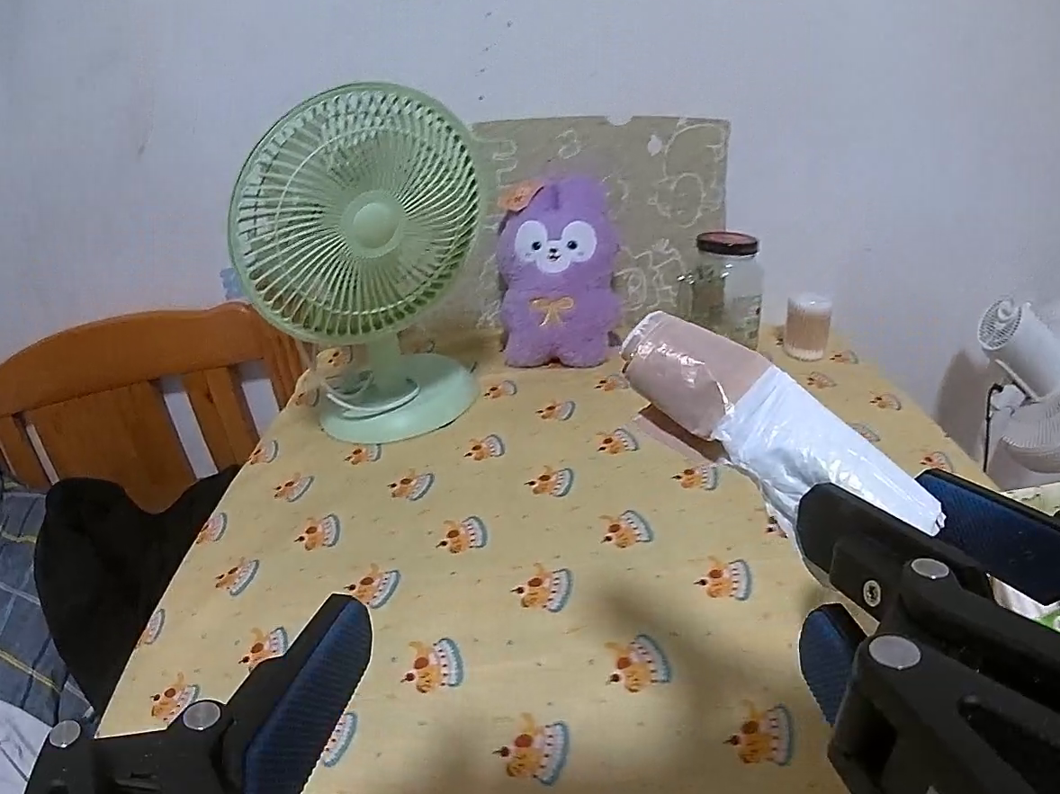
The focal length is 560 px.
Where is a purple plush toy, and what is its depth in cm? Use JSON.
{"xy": [558, 241], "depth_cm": 58.2}
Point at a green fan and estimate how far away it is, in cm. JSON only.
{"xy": [358, 205], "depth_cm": 35.6}
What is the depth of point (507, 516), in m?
0.411
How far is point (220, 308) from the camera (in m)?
0.622
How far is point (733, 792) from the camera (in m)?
0.224
